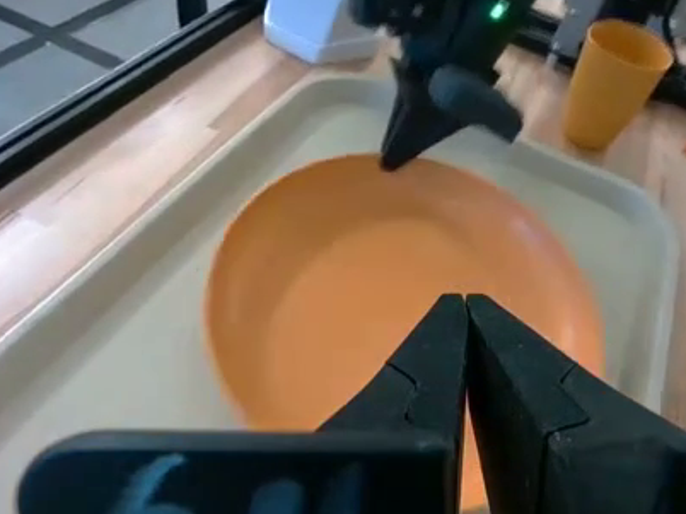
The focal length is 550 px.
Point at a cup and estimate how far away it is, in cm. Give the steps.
Position in the image: (616, 84)
Edges: (593, 149), (637, 25)
Span in pixels = √((637 - 593)² + (149 - 25)²) = 132 px
Physical span ≈ 12.3 cm
Depth = focal length × physical span / span in pixels = 550 × 12.3 / 132 = 51.2 cm
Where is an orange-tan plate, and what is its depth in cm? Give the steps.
Position in the image: (355, 239)
Edges: (205, 316), (564, 248)
Span in pixels = √((564 - 205)² + (316 - 248)²) = 365 px
Physical span ≈ 24.5 cm
Depth = focal length × physical span / span in pixels = 550 × 24.5 / 365 = 36.9 cm
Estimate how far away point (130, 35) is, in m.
2.014
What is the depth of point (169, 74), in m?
0.514
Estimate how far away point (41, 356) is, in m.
0.308
